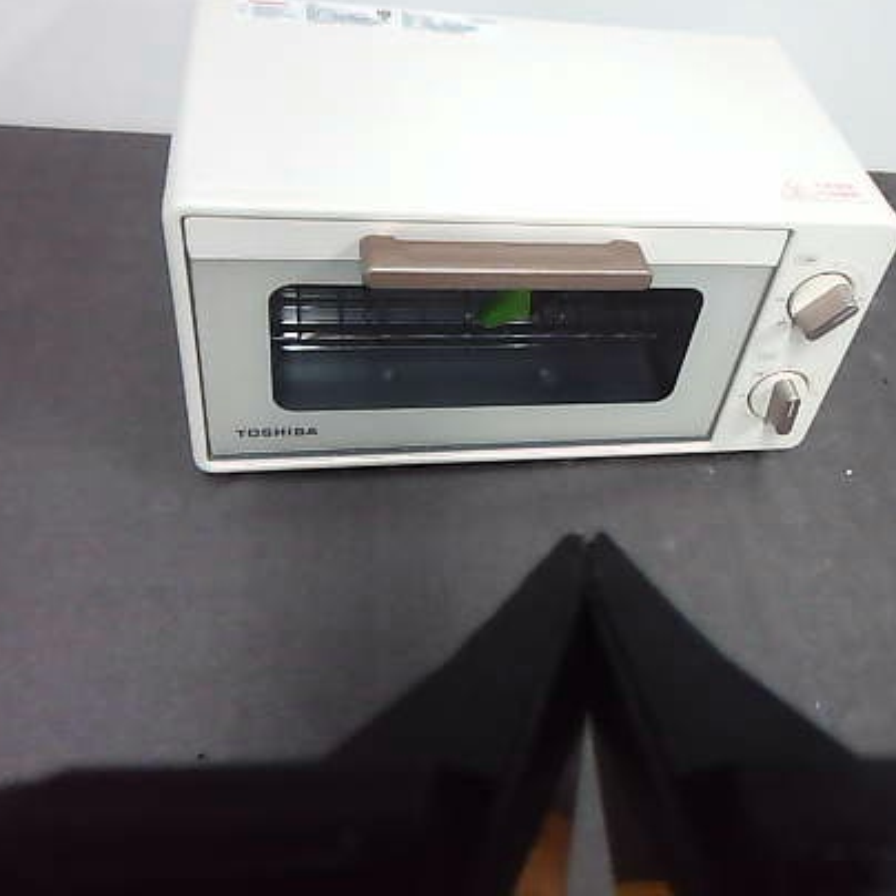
| gap fingertips the oven (centimetres) | 35 |
